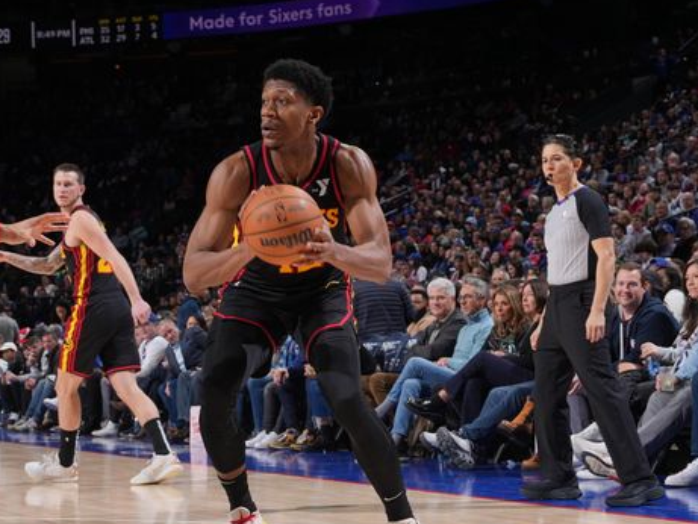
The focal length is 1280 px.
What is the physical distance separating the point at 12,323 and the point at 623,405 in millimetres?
13860

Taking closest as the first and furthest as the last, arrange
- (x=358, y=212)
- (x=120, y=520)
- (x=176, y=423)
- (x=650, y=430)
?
(x=358, y=212)
(x=120, y=520)
(x=650, y=430)
(x=176, y=423)

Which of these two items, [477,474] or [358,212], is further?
[477,474]

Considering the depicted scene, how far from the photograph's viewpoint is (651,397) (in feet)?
25.5

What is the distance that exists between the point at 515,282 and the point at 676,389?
6.82 feet

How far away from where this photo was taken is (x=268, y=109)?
4624 mm

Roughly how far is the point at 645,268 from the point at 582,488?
2.30 metres

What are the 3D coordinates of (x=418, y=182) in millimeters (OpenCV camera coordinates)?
(1300, -1483, 23945)

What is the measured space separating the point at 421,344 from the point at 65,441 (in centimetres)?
304

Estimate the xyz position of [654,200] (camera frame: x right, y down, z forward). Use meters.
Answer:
(3.62, -0.72, 15.25)

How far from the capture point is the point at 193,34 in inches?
1174

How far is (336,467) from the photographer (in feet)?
30.5

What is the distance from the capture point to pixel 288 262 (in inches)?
169

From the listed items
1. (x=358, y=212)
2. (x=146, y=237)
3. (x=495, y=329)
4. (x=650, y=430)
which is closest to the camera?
(x=358, y=212)

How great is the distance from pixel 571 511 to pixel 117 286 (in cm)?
356

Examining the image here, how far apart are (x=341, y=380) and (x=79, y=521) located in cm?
219

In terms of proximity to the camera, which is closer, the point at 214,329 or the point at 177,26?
the point at 214,329

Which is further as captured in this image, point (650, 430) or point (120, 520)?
point (650, 430)

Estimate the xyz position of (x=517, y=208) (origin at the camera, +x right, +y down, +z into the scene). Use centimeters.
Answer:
(237, -76, 1814)

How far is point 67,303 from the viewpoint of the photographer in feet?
67.7

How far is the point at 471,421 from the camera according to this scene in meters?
8.99

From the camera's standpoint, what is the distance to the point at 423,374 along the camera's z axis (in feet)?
31.1

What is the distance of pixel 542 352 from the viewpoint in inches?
271
